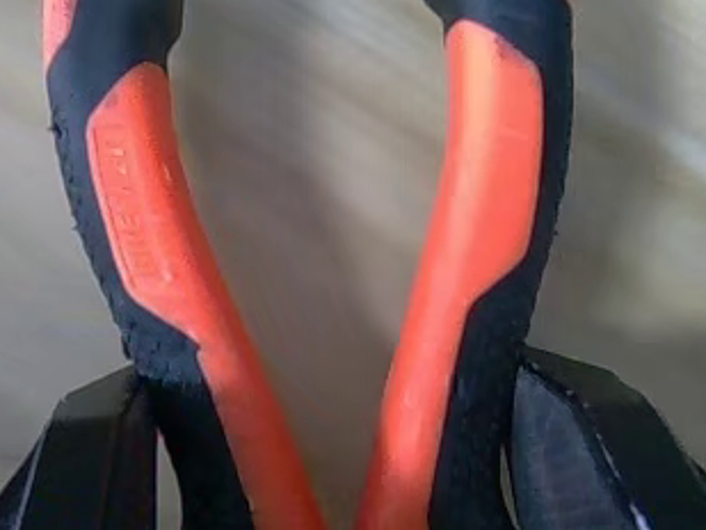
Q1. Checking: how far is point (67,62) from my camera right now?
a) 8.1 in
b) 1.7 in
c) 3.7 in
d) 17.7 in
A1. c

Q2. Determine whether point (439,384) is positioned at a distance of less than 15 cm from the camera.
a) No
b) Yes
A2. b

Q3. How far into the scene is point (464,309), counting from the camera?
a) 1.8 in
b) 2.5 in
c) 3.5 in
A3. c

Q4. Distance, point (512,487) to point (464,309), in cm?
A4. 2.0 cm

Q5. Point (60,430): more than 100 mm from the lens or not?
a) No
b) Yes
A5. a

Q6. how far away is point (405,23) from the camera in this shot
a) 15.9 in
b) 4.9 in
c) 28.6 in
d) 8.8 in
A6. b

